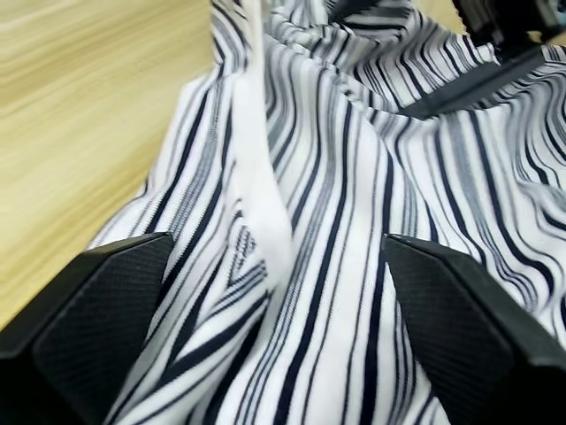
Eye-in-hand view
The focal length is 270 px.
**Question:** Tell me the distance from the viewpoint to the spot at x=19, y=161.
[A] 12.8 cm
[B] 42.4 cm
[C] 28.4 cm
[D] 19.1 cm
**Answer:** [A]

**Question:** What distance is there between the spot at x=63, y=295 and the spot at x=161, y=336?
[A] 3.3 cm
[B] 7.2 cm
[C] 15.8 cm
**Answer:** [A]

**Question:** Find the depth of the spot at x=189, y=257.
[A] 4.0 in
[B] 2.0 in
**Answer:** [A]

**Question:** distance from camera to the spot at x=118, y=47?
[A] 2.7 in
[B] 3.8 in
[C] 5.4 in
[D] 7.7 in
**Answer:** [D]

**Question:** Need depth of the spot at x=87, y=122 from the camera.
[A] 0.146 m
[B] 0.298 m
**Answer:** [A]

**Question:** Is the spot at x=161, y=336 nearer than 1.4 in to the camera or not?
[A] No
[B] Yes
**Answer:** [A]

